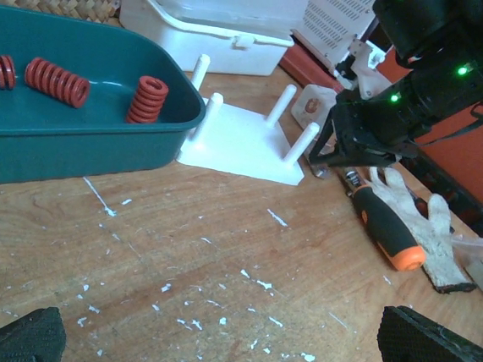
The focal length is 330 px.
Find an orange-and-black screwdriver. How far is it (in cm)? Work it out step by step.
Position in the image: (386, 227)
Edges: (366, 227), (391, 208)
Size in pixels = sqrt((391 - 366)^2 + (227 - 208)^2) = 31 px
Actual size: about 3.7 cm
Distance from the camera = focal length * actual size / size in pixels = 330 * 3.7 / 31 = 39.4 cm
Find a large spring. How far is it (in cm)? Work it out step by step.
Position in the image: (47, 78)
Edges: (50, 95), (63, 68)
Size in pixels = sqrt((63 - 50)^2 + (95 - 68)^2) = 30 px
Actual size: about 2.9 cm
Distance from the camera = focal length * actual size / size in pixels = 330 * 2.9 / 30 = 31.9 cm
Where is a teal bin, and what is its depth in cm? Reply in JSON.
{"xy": [18, 134], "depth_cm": 20.9}
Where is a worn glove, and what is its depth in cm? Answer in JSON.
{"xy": [430, 233], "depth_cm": 43.8}
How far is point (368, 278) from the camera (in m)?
0.35
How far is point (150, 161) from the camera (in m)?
0.30
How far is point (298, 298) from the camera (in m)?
0.29
